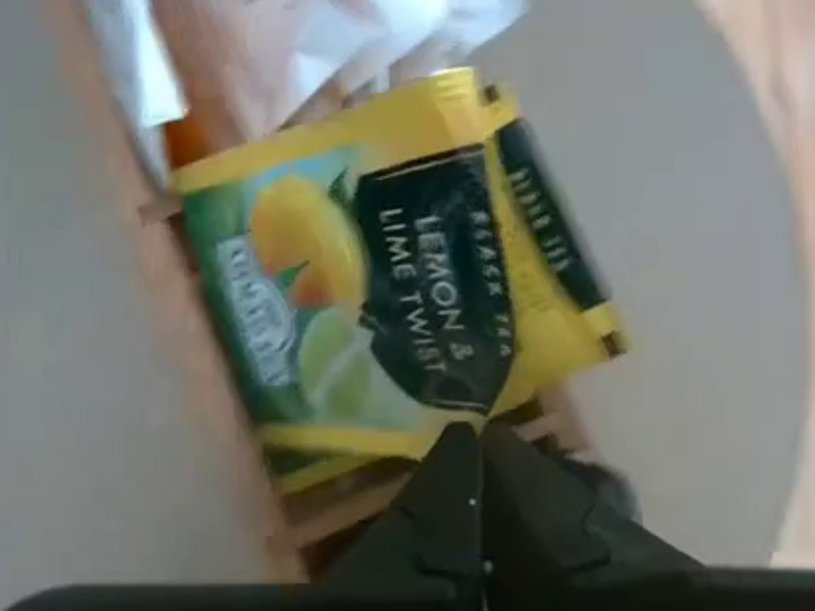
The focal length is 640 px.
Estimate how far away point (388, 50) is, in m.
0.131
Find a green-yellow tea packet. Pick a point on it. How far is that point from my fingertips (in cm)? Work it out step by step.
Where the fingertips would meet: pixel (480, 452), depth ~ 10.9 cm
Green-yellow tea packet: pixel (345, 242), depth ~ 13.1 cm
Forward = object depth - fingertip depth = 13.1 - 10.9 = 2.2 cm
Right of the fingertips ~ -2.5 cm
Down from the fingertips ~ -3.9 cm
Total distance = sqrt(forward**2 + right**2 + down**2) = sqrt(2.2**2 + (-2.5)**2 + (-3.9)**2) = 5.1 cm
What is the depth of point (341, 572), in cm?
6.0
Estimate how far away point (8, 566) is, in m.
0.166
